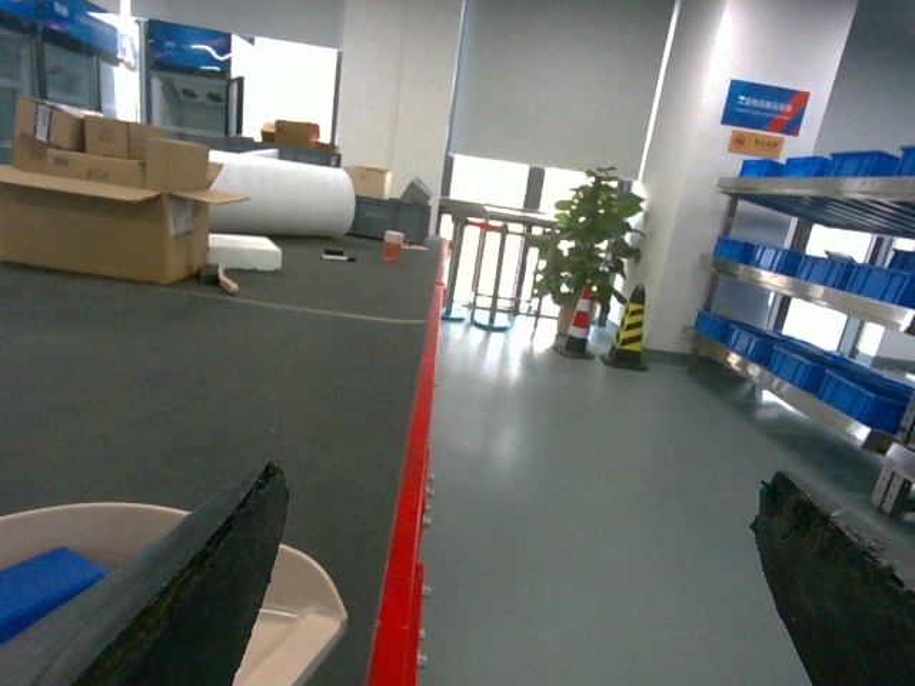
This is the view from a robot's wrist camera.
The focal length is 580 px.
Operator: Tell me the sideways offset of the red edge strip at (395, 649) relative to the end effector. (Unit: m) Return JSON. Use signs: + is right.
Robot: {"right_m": -0.054}
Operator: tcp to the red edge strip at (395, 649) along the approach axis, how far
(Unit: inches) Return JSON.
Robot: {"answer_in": 4.9}
